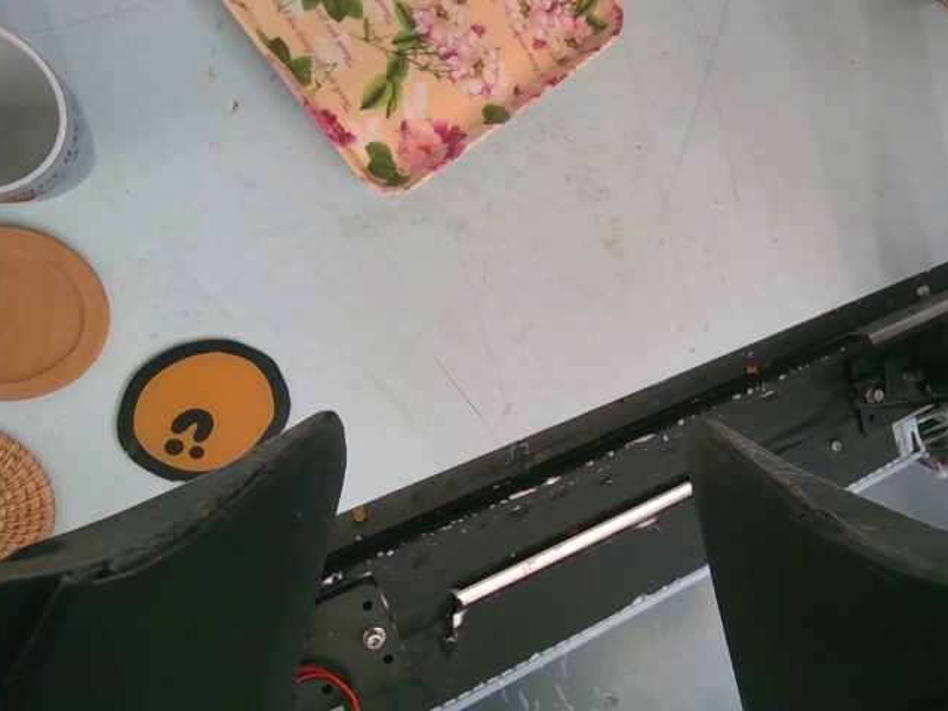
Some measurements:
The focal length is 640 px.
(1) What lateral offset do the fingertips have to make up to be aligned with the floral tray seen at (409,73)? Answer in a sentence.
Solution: Taken left-right from the claw, the floral tray is located 6.5 centimetres to the left.
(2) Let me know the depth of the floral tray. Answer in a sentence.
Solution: From the lens, the floral tray is about 38.7 centimetres away.
